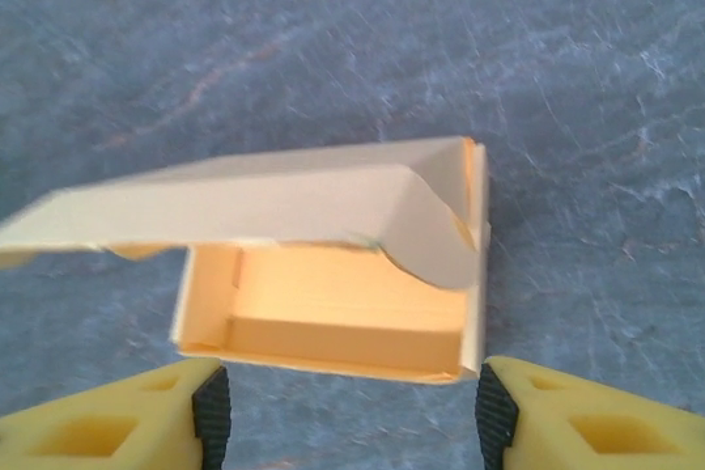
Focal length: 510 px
Still short of the box at (321, 269) after the jaws advance 100 millimeters straight ahead? Yes or no?
yes
Which direction, left or right, aligns the end effector with the box at (321, 269)?
left
